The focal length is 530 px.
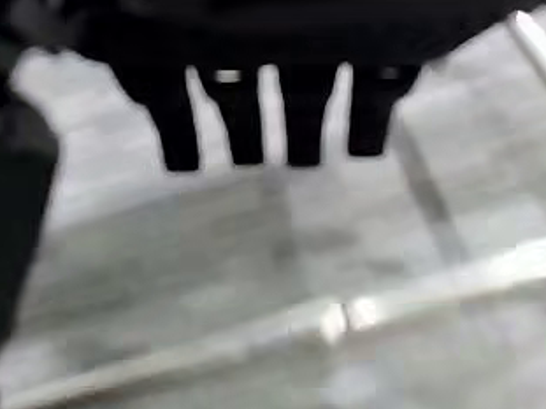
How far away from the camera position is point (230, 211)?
2.469 ft

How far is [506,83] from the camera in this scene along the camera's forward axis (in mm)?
724

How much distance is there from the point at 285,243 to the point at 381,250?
5.02 inches

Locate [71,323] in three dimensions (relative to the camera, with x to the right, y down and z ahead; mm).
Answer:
(-275, 162, 737)

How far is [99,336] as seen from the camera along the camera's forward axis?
2.341ft

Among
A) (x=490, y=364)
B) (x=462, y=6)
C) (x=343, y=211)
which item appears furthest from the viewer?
(x=343, y=211)

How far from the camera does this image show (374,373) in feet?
1.978

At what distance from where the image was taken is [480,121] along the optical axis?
2.316 ft

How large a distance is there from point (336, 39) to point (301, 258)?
24.44 inches

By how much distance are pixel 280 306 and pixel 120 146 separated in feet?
1.354

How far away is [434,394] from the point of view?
22.68 inches

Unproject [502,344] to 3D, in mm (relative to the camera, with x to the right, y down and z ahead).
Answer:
(252, 154, 579)

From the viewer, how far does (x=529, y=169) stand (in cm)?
65.2

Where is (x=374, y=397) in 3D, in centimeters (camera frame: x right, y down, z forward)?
(11.2, 21.3, 59.1)

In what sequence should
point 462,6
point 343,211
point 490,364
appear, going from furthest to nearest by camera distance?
point 343,211
point 490,364
point 462,6

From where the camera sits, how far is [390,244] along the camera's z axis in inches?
25.83

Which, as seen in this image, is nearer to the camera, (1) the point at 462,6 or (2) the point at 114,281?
(1) the point at 462,6

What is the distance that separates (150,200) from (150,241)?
0.070 meters

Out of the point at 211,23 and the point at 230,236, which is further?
the point at 230,236

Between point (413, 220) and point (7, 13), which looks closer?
point (7, 13)

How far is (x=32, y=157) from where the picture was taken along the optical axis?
0.079m

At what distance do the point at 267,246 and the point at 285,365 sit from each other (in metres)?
0.154

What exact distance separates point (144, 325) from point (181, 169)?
602 millimetres
